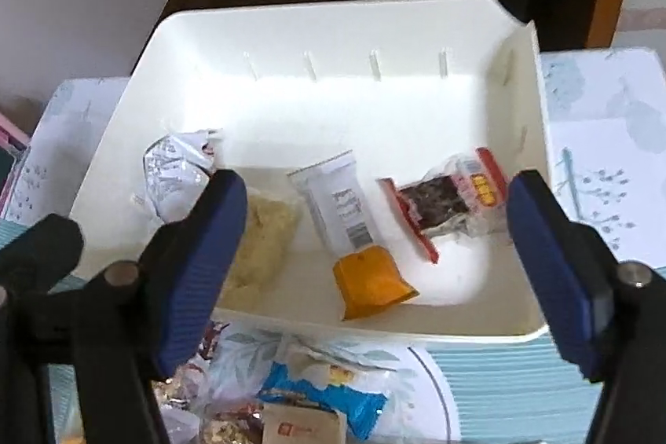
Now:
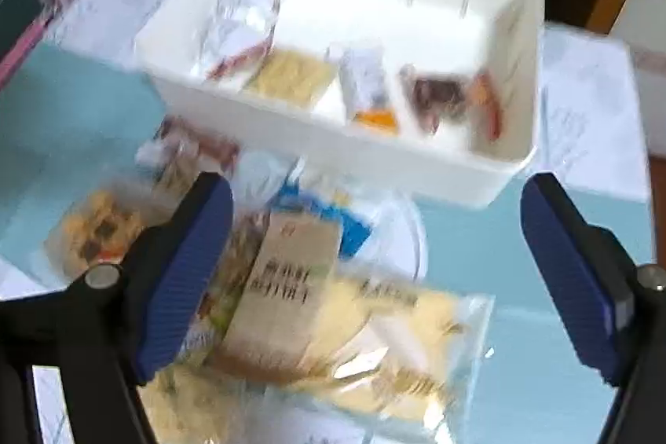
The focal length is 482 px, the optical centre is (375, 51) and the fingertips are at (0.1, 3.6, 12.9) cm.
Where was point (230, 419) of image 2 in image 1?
out of view
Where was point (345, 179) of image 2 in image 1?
[340, 346]
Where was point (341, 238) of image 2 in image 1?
[346, 427]
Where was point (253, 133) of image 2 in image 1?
[219, 319]
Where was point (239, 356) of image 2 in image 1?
out of view
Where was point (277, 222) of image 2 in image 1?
[272, 419]
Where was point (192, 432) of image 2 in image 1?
out of view
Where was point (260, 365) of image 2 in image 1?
out of view
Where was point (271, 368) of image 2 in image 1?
out of view
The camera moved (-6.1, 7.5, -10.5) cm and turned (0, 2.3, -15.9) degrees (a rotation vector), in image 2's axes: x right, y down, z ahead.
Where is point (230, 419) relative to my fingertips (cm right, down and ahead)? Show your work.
Match in image 1: out of view, so can't triangulate
Depth by eye ≈ 22.4 cm
Right of the camera ≈ -9.0 cm
Down from the camera ≈ 22.9 cm
From the fingertips = (right, down, depth) - fingertips = (-9.0, 22.9, 22.4) - (0.1, 3.6, 12.9) = (-9.1, 19.3, 9.5) cm
Would the fingertips close on that exact spot? no
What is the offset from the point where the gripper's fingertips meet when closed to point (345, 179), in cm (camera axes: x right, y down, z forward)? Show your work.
Match in image 1: (340, 346)
Lens distortion: too large to triangulate
Depth by eye ≈ 37.9 cm
Right of the camera ≈ -2.5 cm
Down from the camera ≈ 10.4 cm
From the fingertips = (right, down, depth) - fingertips = (-2.5, 10.4, 37.9) - (0.1, 3.6, 12.9) = (-2.6, 6.8, 25.0) cm
Would the fingertips close on that exact spot? no
